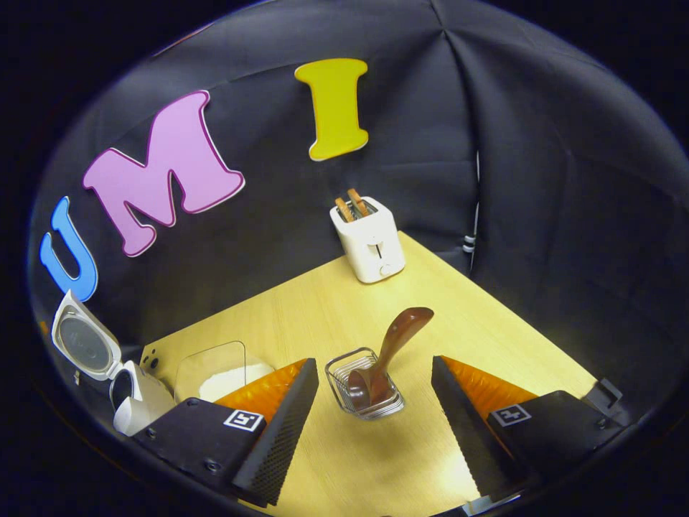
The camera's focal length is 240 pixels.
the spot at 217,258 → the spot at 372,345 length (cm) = 44.7
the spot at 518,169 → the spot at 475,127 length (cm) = 18.4
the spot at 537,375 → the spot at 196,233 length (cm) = 73.7
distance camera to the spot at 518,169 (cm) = 40.5
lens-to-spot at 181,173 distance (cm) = 35.0
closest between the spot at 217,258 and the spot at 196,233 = spot at 196,233
